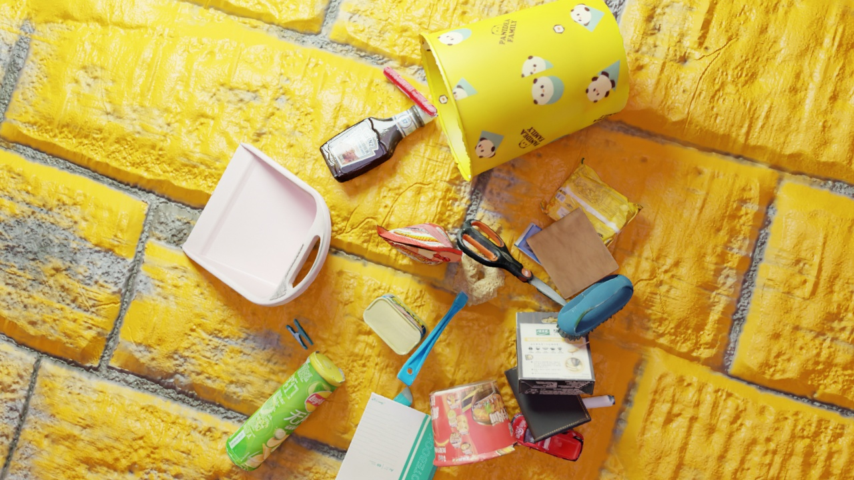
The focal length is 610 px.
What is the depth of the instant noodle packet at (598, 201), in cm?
98.3
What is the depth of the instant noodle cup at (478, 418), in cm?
95.3
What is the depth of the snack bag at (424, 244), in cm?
92.6
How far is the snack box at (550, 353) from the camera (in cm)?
95.9
